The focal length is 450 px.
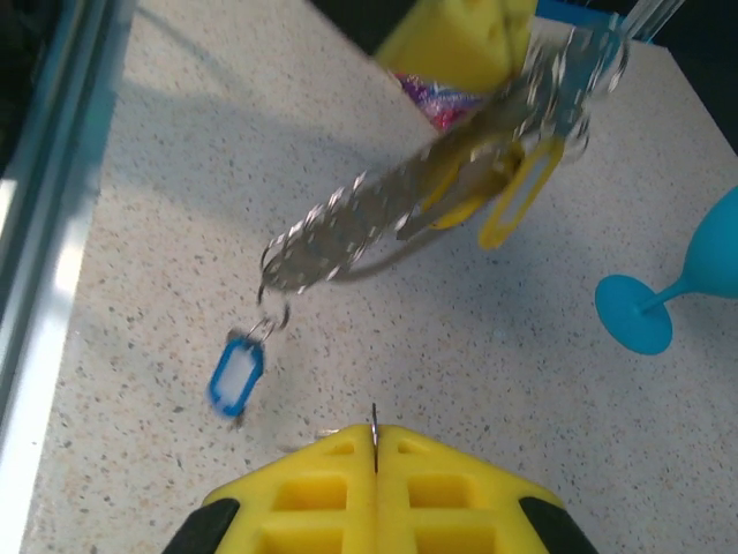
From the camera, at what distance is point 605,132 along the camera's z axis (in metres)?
0.51

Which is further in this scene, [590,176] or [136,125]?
[590,176]

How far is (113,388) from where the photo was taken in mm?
248

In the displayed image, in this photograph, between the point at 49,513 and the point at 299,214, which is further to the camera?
the point at 299,214

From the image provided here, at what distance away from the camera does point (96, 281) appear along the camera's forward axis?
10.76 inches

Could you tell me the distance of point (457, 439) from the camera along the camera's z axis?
0.29 metres

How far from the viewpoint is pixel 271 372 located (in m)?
0.28

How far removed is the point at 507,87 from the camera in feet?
0.45

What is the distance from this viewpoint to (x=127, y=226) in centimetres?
29.6

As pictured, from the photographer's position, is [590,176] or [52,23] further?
[590,176]

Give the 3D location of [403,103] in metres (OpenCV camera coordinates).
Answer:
(0.031, -0.173, 0.436)

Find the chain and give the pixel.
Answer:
[369, 217]

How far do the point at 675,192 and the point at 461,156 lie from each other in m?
0.46

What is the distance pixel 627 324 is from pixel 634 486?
5.07 inches

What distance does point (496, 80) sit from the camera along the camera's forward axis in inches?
5.30

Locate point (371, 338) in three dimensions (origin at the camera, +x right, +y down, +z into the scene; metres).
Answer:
(0.001, 0.039, 0.307)

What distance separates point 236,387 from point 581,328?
0.27 m

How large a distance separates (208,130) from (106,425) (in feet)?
0.74
